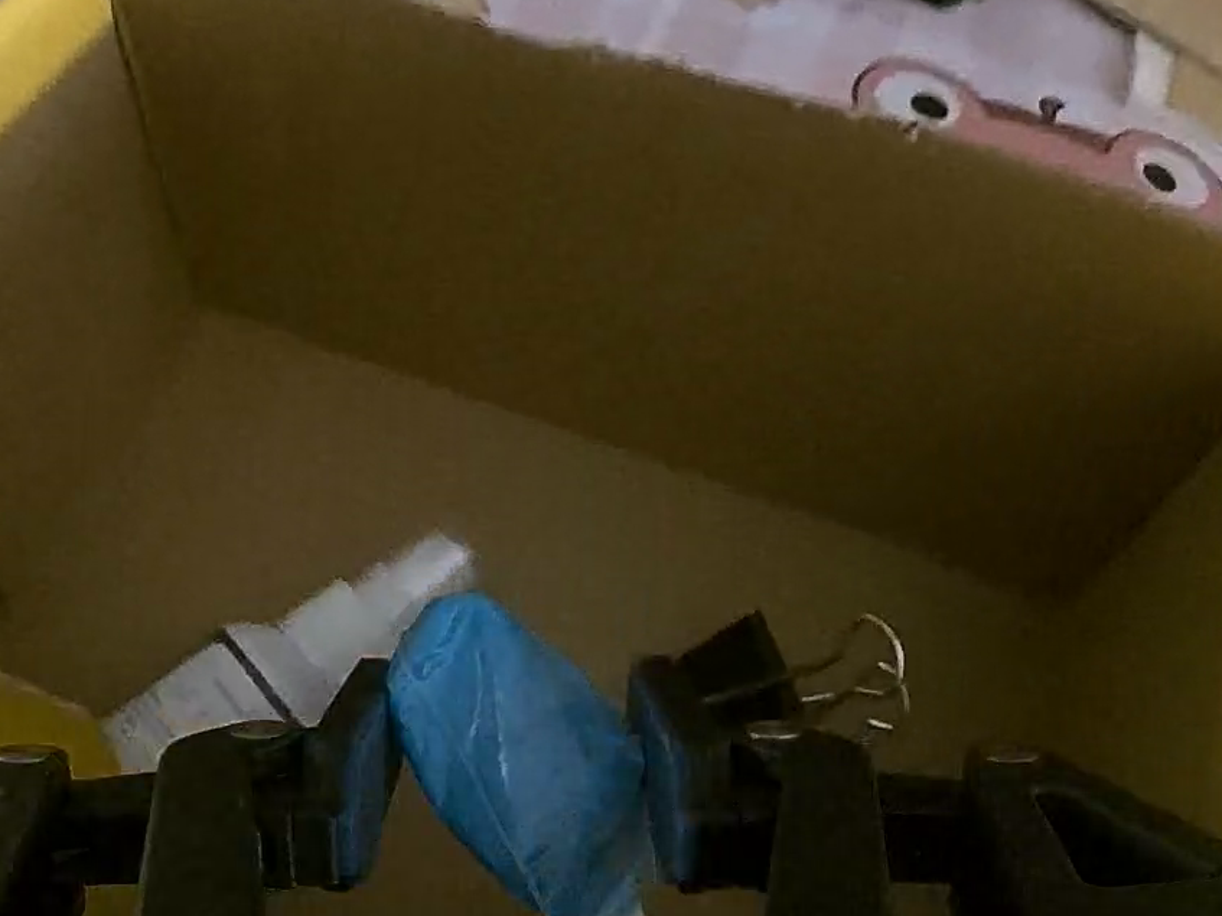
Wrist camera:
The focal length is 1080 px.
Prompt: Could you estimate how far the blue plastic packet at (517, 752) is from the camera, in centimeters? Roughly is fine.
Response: 12 centimeters.

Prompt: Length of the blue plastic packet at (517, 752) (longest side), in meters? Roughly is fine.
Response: 0.04 meters.

